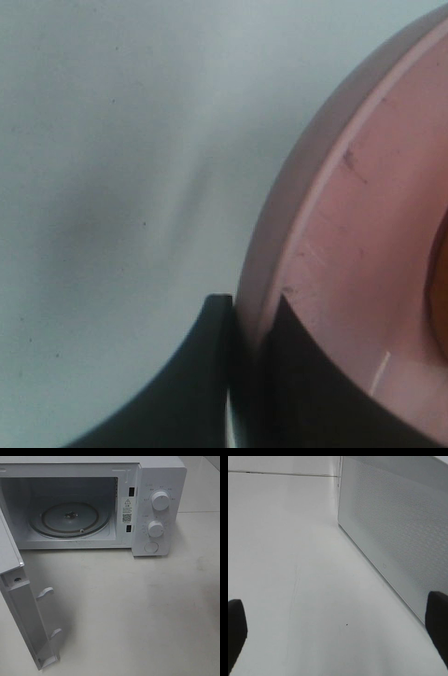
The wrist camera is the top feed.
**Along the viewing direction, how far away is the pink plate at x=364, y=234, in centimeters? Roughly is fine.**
14 centimeters from the camera.

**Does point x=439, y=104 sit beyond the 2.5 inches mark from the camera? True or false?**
true

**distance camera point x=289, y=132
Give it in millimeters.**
It's roughly 284 millimeters from the lens.

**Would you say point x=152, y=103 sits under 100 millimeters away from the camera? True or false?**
false

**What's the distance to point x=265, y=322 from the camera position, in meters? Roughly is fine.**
0.10 meters or so.

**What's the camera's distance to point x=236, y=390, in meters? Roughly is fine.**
Roughly 0.10 meters from the viewpoint.

